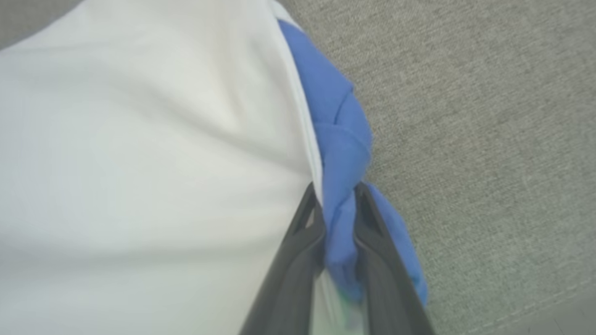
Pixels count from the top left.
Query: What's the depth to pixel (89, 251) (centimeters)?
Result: 14.6 centimeters
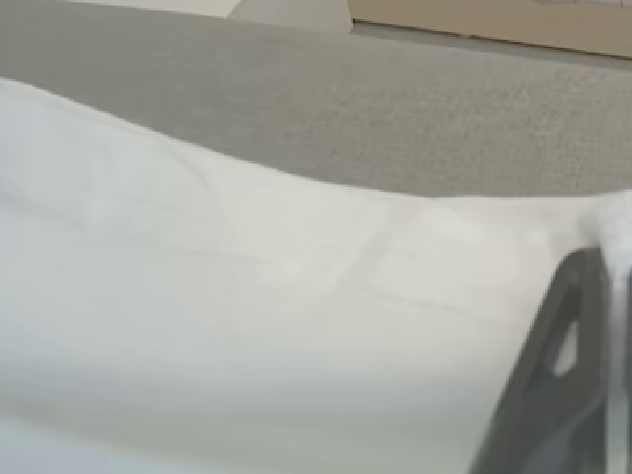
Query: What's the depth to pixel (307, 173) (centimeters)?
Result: 25.7 centimeters
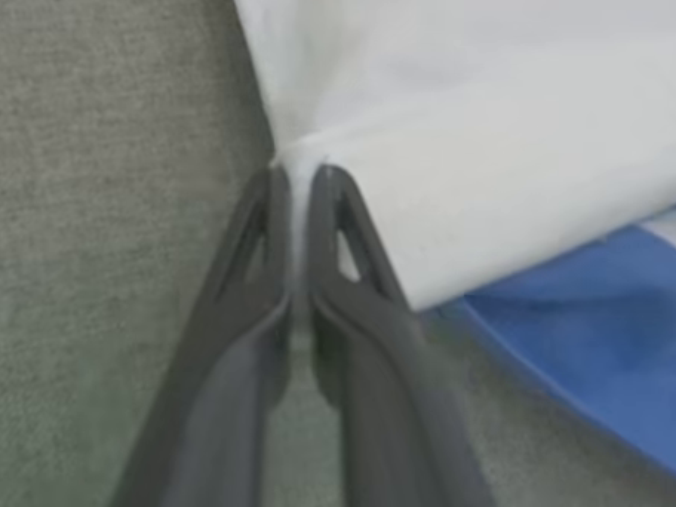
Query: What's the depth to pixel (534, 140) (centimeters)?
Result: 13.2 centimeters
